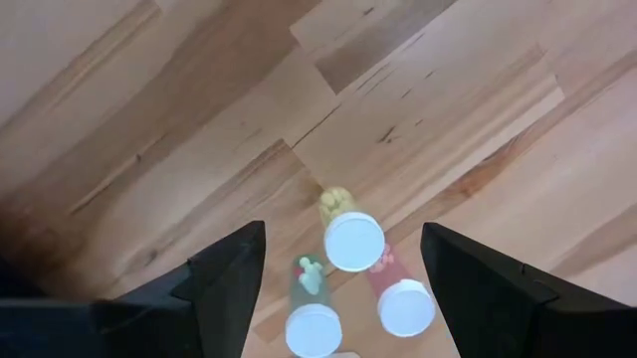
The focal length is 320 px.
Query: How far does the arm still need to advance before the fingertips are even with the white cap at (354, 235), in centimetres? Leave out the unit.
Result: 3.2
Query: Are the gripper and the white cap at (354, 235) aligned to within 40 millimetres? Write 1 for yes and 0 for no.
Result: 1
